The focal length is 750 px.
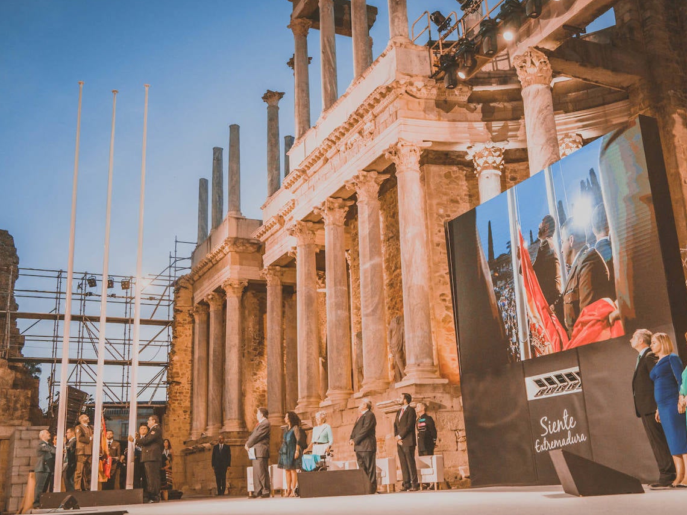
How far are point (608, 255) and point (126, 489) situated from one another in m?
8.27

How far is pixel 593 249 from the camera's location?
32.7 ft

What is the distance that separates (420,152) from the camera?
1676 centimetres

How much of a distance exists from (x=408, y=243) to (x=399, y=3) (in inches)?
230

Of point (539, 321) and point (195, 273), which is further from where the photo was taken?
point (195, 273)

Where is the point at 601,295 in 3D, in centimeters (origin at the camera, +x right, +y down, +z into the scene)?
(342, 50, 984)

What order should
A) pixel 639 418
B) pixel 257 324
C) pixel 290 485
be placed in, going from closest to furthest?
pixel 639 418
pixel 290 485
pixel 257 324

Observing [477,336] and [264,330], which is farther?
[264,330]

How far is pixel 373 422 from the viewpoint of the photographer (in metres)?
12.2

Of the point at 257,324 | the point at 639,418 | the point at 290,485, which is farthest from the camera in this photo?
the point at 257,324

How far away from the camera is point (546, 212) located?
36.3 feet

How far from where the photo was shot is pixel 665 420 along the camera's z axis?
286 inches

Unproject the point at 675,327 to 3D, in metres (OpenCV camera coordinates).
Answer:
(3.88, 0.82, 8.65)

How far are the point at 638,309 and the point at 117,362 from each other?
95.4 feet

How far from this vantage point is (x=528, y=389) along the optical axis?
10999 mm

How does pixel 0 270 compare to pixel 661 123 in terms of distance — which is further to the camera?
pixel 0 270

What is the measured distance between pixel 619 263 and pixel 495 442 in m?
3.60

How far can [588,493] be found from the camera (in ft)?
21.2

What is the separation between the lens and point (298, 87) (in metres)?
22.7

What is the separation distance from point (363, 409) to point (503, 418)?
2.36m

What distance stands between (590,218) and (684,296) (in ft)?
5.83

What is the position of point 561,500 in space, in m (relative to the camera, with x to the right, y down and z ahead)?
(1.80, 2.00, 6.13)

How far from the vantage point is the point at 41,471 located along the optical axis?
1452 centimetres
